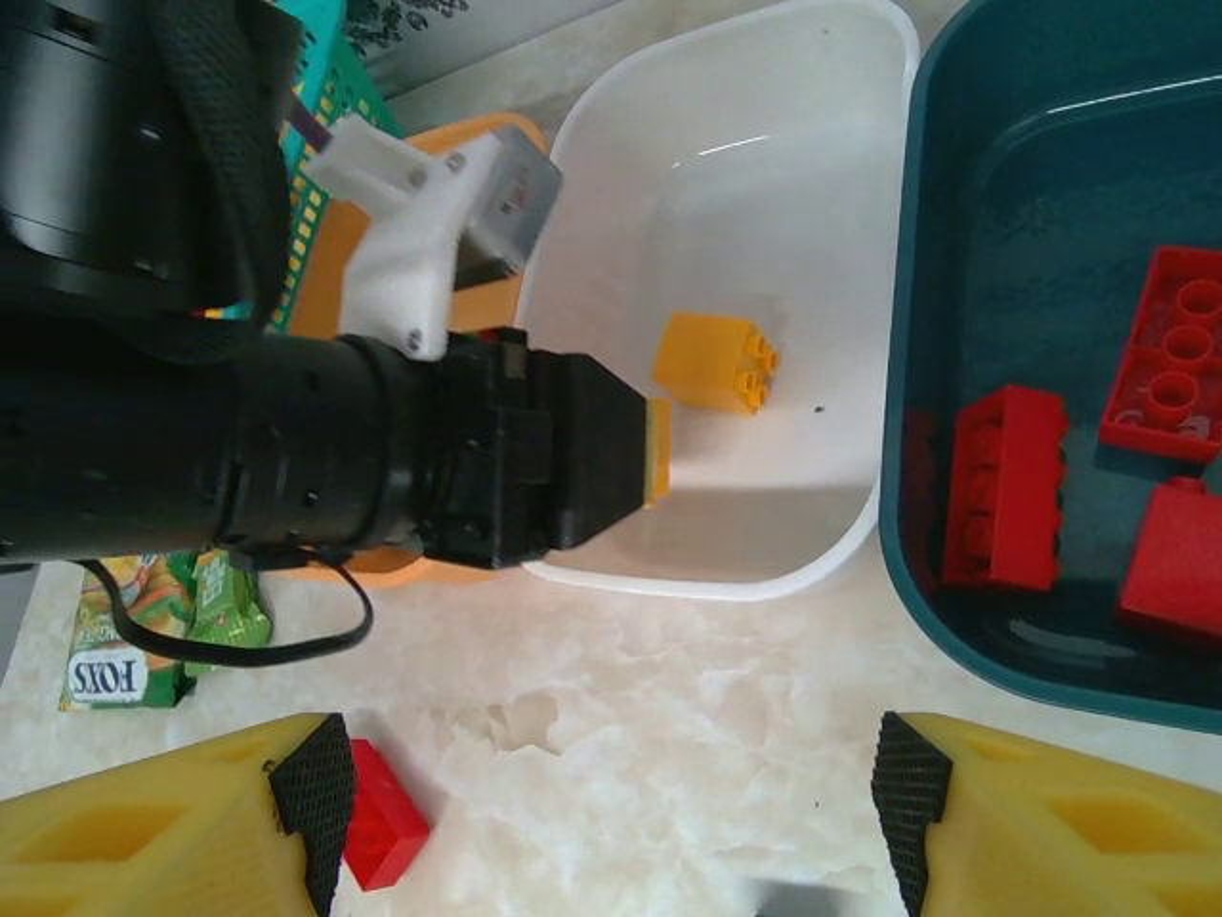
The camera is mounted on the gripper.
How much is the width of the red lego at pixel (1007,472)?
3.4 cm.
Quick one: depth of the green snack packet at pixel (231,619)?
45.1 cm.
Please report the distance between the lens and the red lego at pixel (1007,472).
23.8 cm.
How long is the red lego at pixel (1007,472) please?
6.5 cm.
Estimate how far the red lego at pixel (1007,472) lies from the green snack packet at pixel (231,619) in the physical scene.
42.4 cm.
